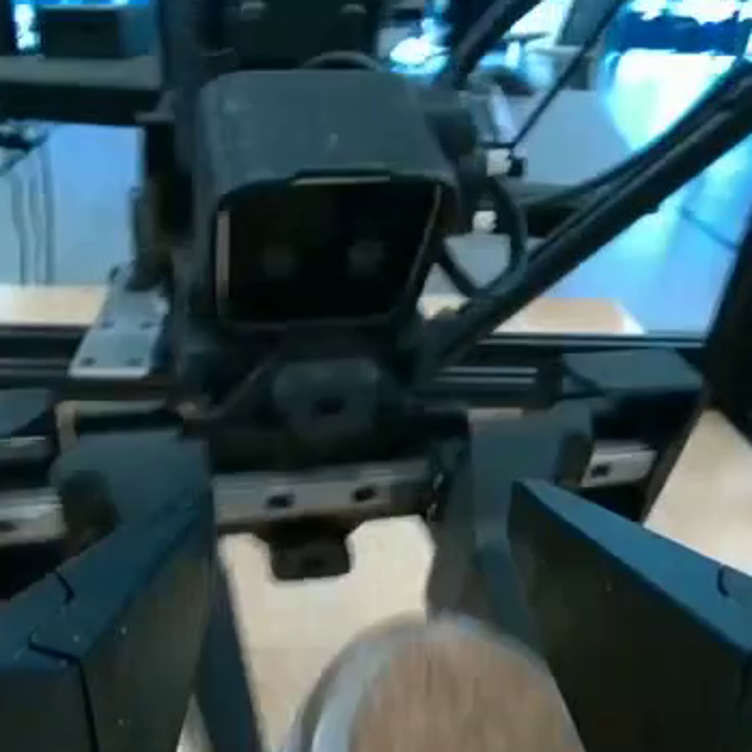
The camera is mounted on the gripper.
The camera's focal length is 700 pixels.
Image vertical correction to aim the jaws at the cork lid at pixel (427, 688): Down
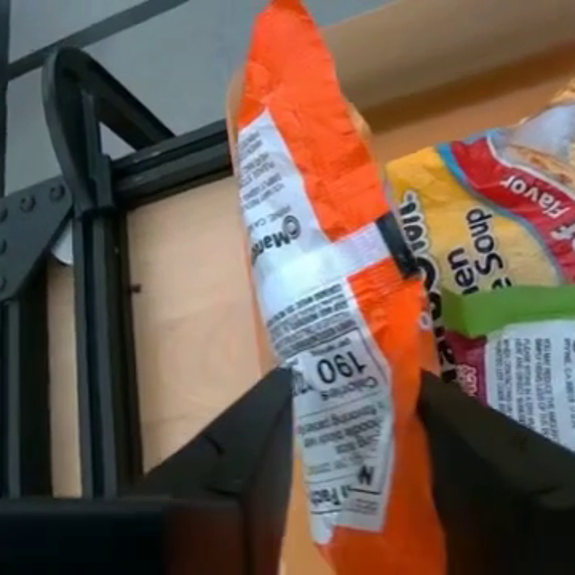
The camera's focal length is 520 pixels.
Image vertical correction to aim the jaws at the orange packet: Up
